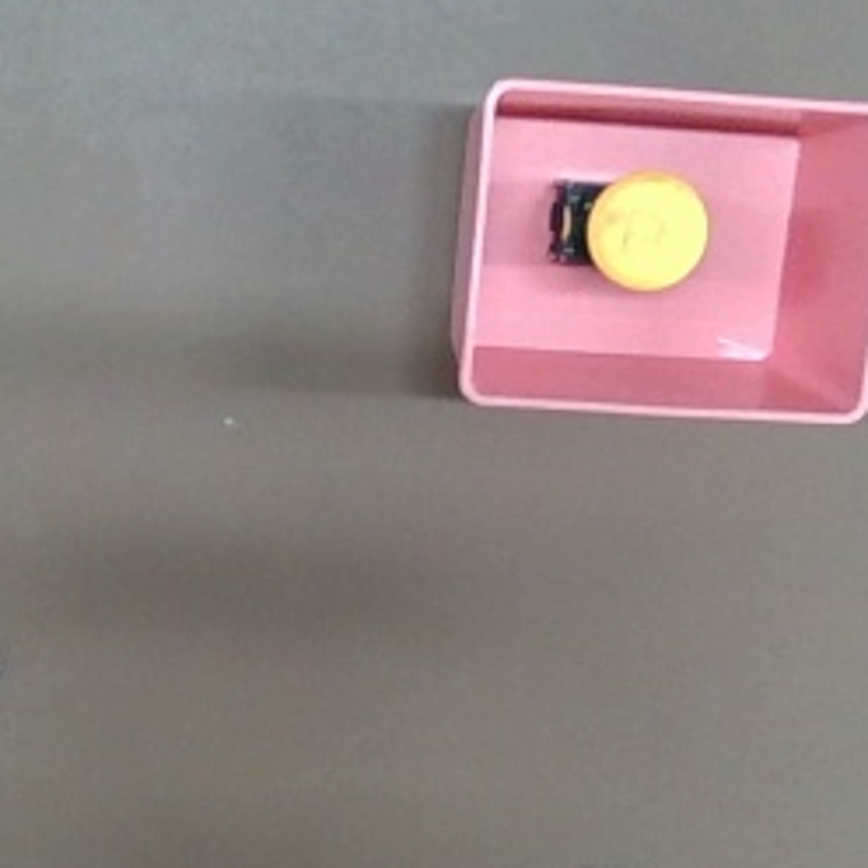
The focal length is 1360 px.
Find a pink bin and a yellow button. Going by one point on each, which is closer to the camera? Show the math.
Pink bin: at (771, 330), depth ≈ 53.5 cm
Yellow button: at (645, 218), depth ≈ 43.6 cm
Depths: 43.6 < 53.5
Closer: yellow button
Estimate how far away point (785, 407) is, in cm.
48.5
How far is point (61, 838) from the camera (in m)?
0.568
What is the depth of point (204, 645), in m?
0.553
